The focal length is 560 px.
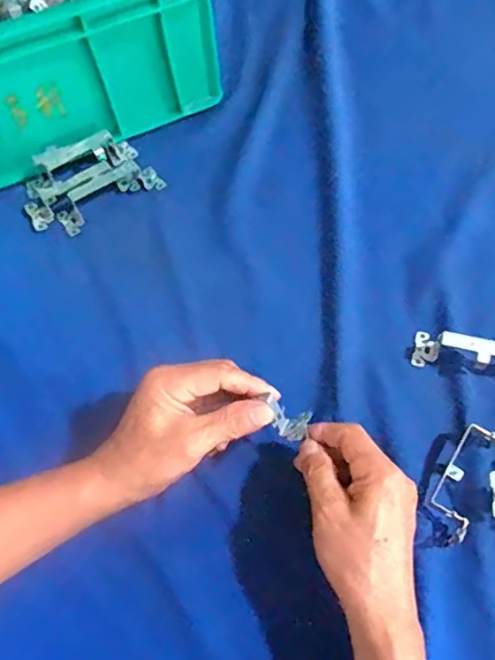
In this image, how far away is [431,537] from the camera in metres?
0.394

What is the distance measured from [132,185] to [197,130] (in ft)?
0.315

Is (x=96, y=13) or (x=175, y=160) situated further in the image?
(x=175, y=160)

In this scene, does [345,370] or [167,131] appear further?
[167,131]

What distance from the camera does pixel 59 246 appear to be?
1.816ft

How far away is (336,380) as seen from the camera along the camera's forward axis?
46.2cm

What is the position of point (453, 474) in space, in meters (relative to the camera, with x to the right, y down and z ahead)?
(0.160, 0.113, 0.413)

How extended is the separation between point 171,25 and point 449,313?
0.360 m

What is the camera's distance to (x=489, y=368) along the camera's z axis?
17.77 inches

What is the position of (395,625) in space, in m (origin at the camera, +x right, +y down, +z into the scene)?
(0.087, 0.174, 0.310)

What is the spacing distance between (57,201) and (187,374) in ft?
0.894

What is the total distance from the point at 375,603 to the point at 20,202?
0.479 m

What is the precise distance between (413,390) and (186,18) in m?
0.393

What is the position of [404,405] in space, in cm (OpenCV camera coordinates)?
(13.0, 6.3, 44.9)

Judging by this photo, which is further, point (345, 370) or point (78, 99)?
point (78, 99)

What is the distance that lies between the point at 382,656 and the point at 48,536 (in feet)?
0.751

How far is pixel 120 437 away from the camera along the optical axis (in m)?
0.382

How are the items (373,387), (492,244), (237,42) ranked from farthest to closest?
1. (237,42)
2. (492,244)
3. (373,387)

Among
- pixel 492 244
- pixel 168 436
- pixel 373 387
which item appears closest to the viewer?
pixel 168 436

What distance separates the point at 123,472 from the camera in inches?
14.68

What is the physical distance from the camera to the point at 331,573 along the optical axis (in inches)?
13.24

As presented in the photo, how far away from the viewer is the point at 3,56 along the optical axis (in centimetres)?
48.5

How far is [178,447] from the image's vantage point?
37.5cm
